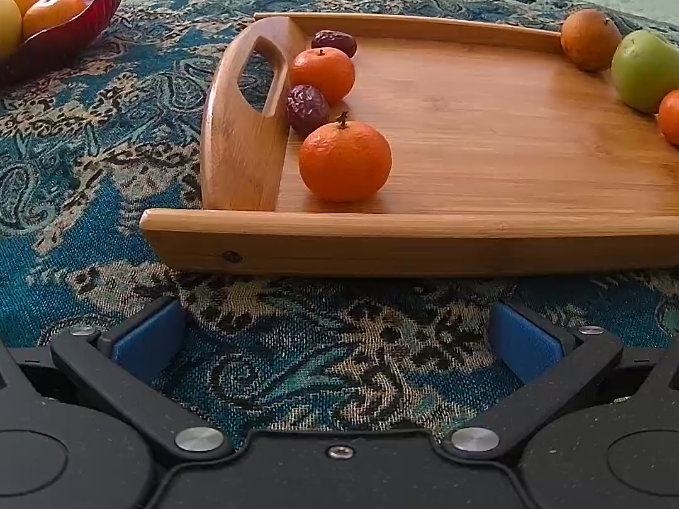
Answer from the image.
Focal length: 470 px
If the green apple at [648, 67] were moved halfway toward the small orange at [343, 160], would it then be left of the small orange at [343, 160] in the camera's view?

No.

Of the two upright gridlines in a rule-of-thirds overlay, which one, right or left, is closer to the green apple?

Right.

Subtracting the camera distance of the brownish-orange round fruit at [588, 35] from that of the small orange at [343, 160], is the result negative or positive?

Negative.

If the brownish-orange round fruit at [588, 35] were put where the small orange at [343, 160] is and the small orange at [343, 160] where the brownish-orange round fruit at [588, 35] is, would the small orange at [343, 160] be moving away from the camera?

Yes.

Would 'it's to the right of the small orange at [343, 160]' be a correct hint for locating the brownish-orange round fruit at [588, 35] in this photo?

Yes.

